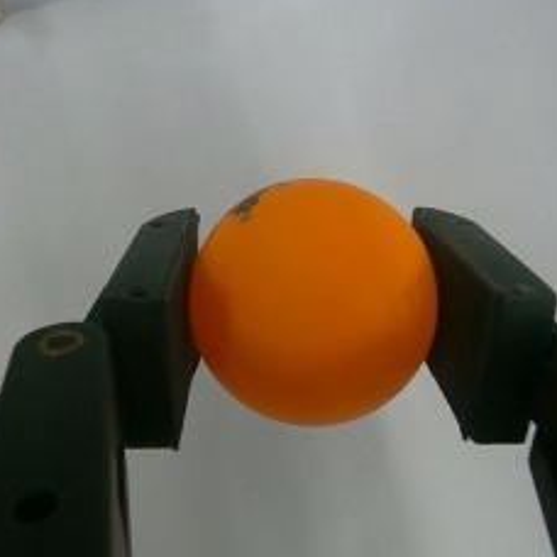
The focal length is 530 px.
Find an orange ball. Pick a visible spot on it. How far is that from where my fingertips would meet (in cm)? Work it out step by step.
Where the fingertips would meet: at (309, 294), depth ≈ 11.2 cm
Orange ball: at (313, 287), depth ≈ 8.2 cm
Forward = object depth - fingertip depth = 8.2 - 11.2 = -3.0 cm
Right of the fingertips ≈ -0.2 cm
Down from the fingertips ≈ -0.3 cm
Total distance = √(forward² + right² + down²) = √((-3.0)² + (-0.2)² + (-0.3)²) = 3.0 cm
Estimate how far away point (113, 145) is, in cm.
17.9
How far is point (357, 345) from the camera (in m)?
0.08
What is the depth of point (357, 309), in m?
0.08
